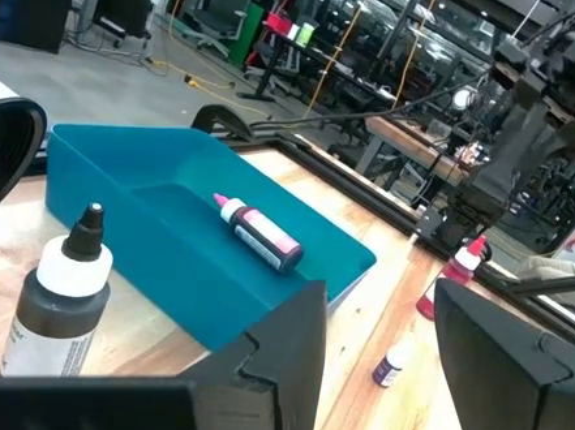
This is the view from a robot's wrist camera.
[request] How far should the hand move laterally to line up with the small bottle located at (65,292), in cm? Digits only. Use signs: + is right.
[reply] -12.9
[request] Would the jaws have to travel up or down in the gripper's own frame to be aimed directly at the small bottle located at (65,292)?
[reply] down
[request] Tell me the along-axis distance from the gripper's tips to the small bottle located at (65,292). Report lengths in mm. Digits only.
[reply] 61
